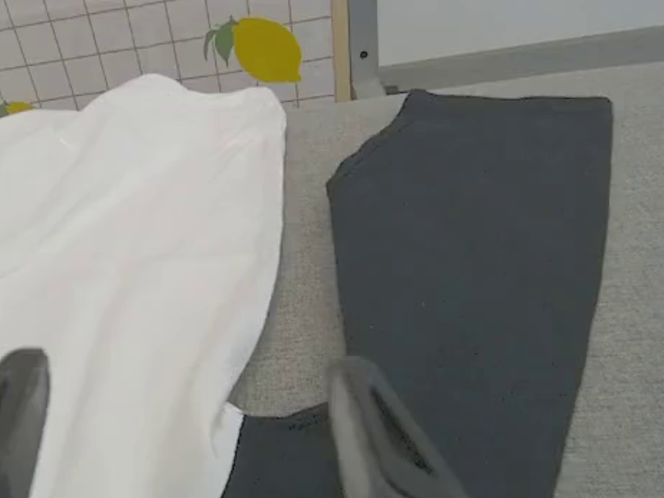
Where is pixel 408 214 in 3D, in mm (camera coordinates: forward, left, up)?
(325, -32, 14)

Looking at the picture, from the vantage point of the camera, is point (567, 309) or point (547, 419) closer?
point (547, 419)

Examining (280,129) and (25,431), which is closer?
(25,431)

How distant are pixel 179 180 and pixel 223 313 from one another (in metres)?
0.113

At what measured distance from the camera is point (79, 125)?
38.4 centimetres

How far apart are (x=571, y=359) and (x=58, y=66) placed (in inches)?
32.11

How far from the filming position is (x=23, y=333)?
270mm

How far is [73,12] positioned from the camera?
85.1cm

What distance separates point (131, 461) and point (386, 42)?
97.8 centimetres

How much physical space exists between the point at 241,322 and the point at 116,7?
2.319ft

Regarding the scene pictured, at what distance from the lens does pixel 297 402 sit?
9.49 inches

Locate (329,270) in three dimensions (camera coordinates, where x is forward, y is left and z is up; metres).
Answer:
(0.300, 0.002, -0.009)

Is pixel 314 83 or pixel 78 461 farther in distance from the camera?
pixel 314 83

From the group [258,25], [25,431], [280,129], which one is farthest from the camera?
[258,25]

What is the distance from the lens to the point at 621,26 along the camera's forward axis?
1.139m

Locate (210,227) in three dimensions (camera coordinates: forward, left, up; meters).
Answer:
(0.324, 0.055, 0.010)

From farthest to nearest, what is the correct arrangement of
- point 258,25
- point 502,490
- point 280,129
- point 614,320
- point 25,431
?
point 258,25
point 280,129
point 614,320
point 502,490
point 25,431

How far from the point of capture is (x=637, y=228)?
0.313m

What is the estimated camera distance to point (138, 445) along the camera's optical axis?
0.225 m

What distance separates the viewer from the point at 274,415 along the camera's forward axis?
9.22 inches

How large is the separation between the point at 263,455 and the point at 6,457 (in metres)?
0.150

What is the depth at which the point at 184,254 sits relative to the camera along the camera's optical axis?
1.009ft

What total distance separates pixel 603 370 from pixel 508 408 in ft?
0.115
